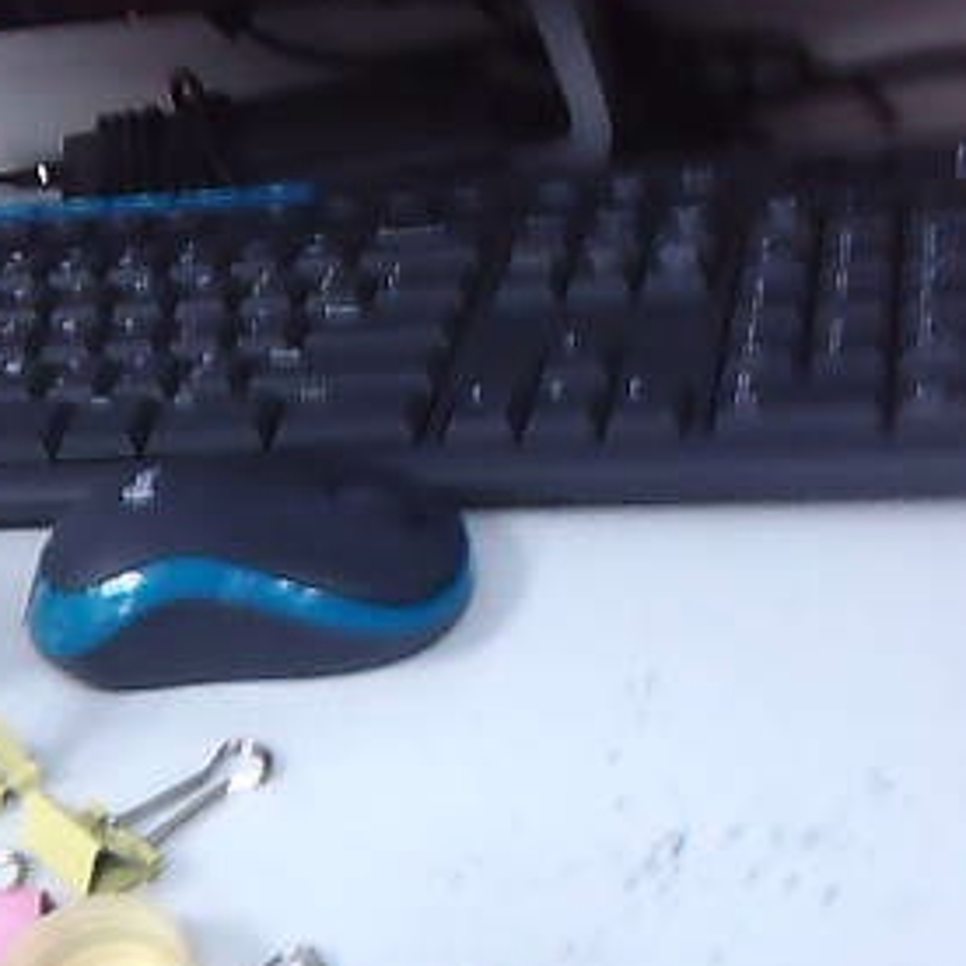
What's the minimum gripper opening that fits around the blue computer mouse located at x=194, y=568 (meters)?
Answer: 0.048
